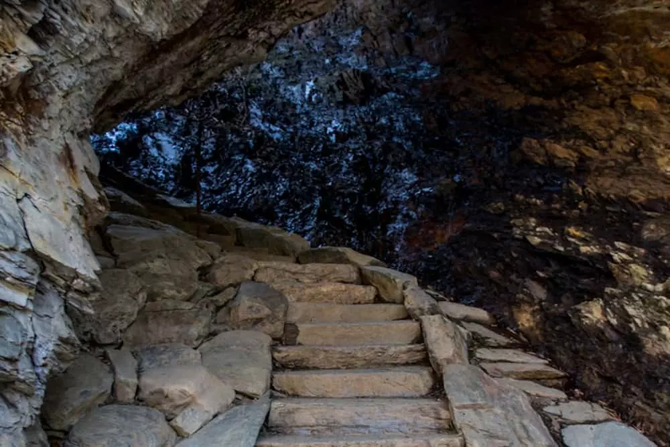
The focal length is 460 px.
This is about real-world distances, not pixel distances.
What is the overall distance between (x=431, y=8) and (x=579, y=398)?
6725mm

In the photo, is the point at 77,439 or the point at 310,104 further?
the point at 310,104

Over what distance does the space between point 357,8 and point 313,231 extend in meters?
5.35

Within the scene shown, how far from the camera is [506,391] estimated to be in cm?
329

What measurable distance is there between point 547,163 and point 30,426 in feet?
15.5

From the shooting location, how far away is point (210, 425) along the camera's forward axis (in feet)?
9.09

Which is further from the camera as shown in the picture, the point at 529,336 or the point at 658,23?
the point at 529,336

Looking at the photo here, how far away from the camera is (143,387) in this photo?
9.36 feet

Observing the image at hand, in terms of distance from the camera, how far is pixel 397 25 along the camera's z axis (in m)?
8.66

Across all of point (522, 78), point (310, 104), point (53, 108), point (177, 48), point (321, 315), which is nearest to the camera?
point (53, 108)

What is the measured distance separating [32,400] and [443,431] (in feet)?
7.49

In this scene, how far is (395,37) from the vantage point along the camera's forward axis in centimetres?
859

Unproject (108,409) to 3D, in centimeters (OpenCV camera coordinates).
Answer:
(-132, 109, 267)

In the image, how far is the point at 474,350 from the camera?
158 inches

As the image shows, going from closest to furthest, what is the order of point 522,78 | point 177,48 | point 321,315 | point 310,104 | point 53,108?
point 53,108
point 177,48
point 321,315
point 522,78
point 310,104

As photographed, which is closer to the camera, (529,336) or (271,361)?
(271,361)

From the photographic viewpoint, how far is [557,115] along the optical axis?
4.71m

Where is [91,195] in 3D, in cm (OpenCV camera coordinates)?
(-126, -15, 237)

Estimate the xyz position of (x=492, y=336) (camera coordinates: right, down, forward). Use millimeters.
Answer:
(1515, 1087, 4398)

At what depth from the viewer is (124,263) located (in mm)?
3670

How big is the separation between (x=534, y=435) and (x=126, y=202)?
4993mm

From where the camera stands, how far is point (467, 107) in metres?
6.24

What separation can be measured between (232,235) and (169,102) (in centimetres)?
189
